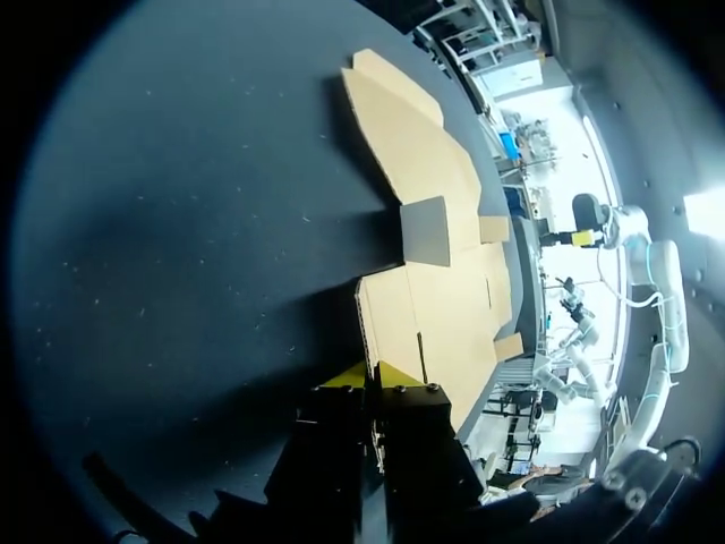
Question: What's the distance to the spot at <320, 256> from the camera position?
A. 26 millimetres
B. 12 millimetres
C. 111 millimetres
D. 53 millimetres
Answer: C.

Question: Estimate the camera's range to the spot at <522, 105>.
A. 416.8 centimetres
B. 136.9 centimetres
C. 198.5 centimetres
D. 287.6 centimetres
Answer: D.

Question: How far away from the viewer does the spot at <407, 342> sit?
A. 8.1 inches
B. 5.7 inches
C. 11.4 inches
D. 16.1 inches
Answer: B.

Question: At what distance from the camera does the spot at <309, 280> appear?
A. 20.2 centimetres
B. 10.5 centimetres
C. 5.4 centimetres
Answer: B.

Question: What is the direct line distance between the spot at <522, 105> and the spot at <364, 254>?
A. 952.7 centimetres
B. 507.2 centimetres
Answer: B.

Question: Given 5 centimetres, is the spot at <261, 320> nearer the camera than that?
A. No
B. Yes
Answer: A.

